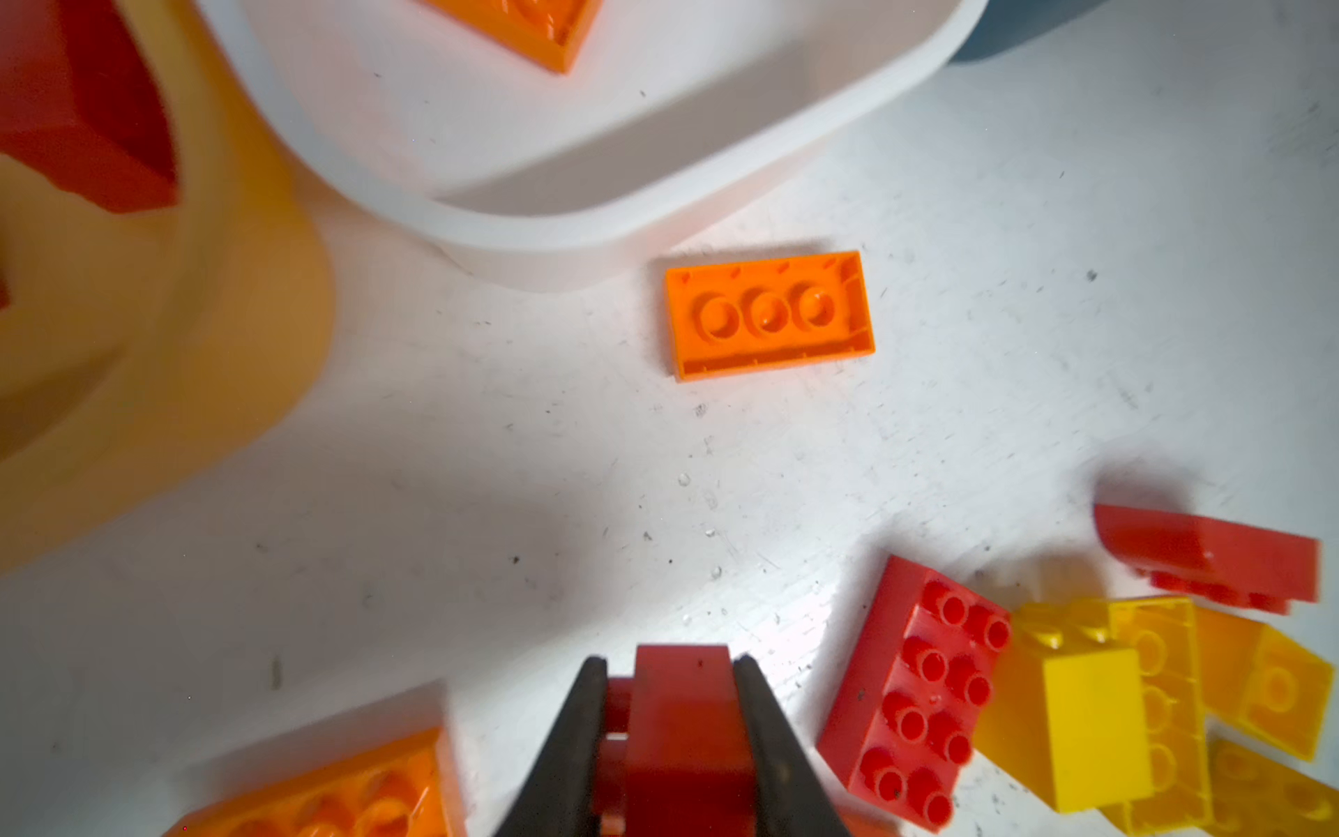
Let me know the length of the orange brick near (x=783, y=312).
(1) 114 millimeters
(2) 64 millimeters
2
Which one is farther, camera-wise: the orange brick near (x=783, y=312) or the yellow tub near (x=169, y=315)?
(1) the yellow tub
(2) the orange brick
2
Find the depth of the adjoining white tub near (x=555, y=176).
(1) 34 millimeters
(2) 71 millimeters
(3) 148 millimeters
3
